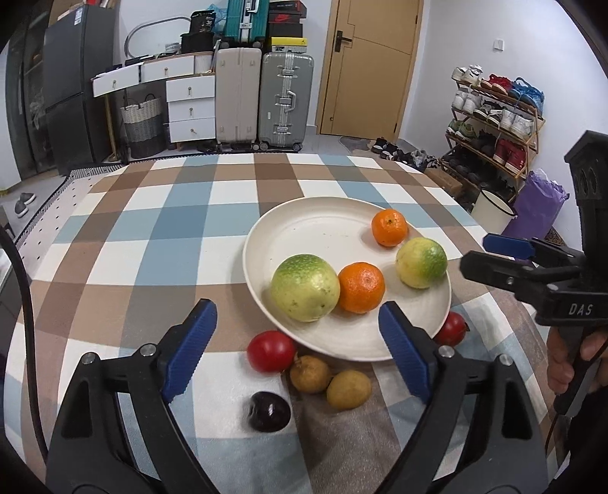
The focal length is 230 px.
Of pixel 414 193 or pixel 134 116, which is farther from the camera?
pixel 134 116

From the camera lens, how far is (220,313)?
217mm

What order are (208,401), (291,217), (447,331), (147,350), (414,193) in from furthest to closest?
1. (414,193)
2. (291,217)
3. (447,331)
4. (208,401)
5. (147,350)

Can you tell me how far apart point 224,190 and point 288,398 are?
1.121ft

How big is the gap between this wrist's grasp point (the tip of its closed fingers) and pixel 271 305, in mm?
94

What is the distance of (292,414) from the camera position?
15.1cm

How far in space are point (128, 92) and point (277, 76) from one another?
1437 mm

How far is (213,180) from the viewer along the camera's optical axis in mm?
419

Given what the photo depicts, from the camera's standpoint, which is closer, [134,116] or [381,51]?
[134,116]

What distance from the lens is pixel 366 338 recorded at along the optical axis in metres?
0.208

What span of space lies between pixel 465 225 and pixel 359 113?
105.38 inches

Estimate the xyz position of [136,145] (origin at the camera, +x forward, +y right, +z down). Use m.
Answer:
(1.707, -1.532, -0.886)

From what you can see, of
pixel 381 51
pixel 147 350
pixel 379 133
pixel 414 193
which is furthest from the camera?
pixel 379 133

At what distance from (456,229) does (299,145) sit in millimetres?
1937

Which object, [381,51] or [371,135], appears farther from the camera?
[371,135]

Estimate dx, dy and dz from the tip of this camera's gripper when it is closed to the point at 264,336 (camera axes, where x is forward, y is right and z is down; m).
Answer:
(0.040, -0.026, 0.042)

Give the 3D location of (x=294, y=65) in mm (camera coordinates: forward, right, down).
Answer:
(1565, -28, -1444)

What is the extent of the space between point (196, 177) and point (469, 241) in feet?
1.828

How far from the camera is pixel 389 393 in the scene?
0.167m

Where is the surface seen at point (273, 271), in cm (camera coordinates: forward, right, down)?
(25.9, -2.8, 3.7)

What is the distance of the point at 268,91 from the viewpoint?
5.572 ft

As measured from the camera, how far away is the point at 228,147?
1.972m

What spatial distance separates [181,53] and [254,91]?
787 millimetres

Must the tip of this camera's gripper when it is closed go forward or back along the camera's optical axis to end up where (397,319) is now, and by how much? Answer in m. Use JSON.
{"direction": "back", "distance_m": 0.044}

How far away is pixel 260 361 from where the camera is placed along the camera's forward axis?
162mm

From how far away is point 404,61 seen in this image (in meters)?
2.085

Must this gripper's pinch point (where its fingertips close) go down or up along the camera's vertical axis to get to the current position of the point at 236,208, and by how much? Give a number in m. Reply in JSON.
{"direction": "up", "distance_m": 0.082}
